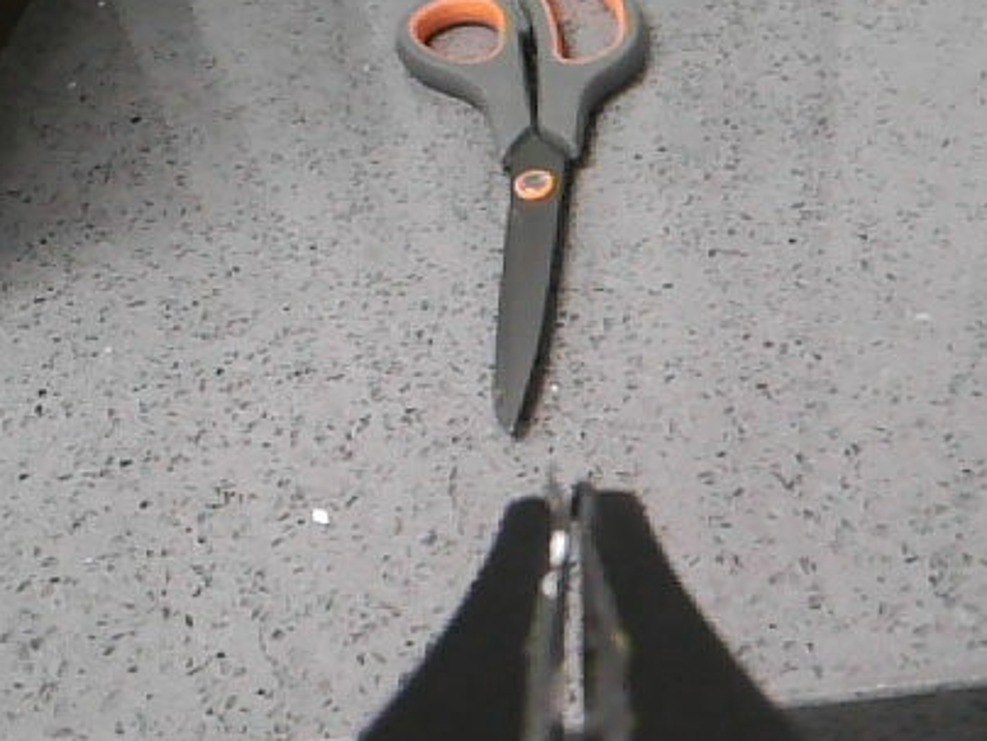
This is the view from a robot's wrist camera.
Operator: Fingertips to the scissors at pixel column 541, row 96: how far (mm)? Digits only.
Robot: 248
